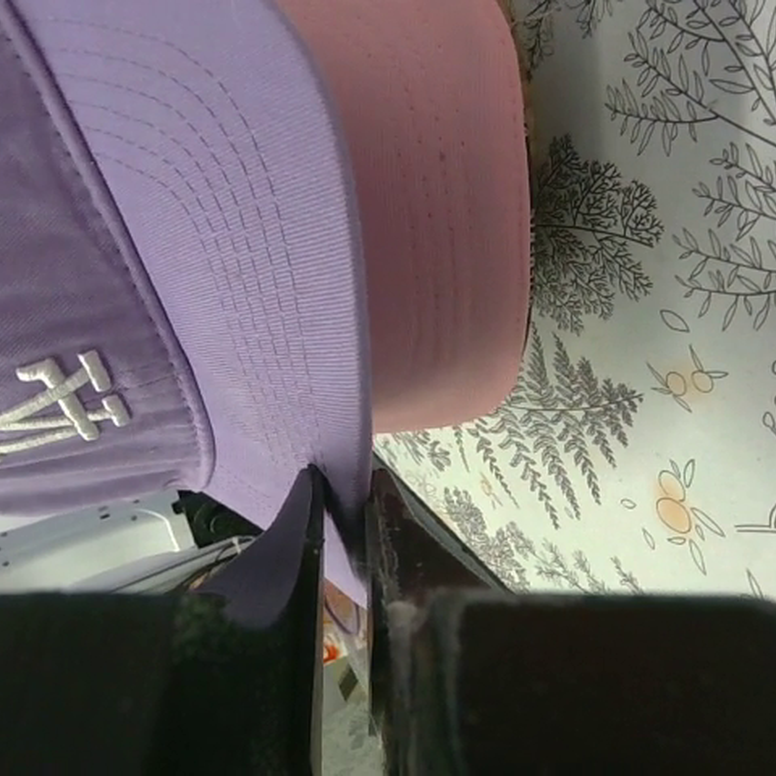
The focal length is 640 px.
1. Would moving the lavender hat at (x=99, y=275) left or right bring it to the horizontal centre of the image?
Right.
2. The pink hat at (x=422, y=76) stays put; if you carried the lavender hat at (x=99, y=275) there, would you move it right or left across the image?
Right.
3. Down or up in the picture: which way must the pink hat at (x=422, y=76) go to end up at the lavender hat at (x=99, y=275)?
Down.
